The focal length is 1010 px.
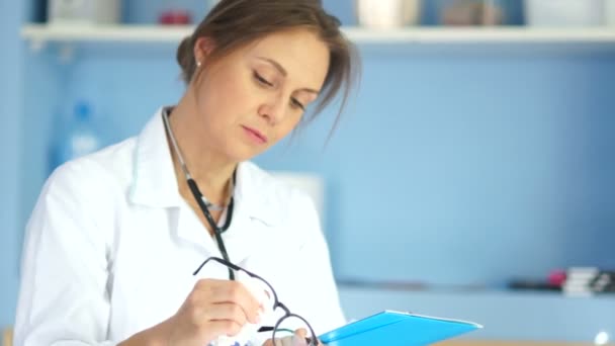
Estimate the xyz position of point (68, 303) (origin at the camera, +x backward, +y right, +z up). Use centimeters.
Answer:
(-141, -33, -18)

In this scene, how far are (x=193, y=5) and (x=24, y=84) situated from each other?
0.56m

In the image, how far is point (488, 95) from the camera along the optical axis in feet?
9.45

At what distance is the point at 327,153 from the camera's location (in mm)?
2918

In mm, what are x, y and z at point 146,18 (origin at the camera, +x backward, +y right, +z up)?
(-2988, -477, 456)

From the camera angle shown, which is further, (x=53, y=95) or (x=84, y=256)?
(x=53, y=95)

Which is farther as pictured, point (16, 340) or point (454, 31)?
point (454, 31)

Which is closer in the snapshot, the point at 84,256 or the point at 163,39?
the point at 84,256

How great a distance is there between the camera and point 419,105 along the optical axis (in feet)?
9.51

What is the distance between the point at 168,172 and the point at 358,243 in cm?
134

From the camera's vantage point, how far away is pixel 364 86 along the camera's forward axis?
115 inches

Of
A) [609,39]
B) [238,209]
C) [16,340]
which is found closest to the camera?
[16,340]

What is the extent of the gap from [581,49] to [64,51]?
1.45 metres

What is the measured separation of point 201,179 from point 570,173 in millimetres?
1480

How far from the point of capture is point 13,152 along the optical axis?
269 centimetres

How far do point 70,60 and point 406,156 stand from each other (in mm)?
1017

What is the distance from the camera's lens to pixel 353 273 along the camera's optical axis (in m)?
2.90

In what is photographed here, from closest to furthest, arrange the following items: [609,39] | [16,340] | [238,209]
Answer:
[16,340]
[238,209]
[609,39]

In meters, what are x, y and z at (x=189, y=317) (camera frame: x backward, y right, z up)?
(-1.23, -0.14, -0.18)

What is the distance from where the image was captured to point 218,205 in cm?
173

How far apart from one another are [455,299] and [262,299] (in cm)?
139

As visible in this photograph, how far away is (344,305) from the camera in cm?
265

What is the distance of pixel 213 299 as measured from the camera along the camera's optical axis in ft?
4.03
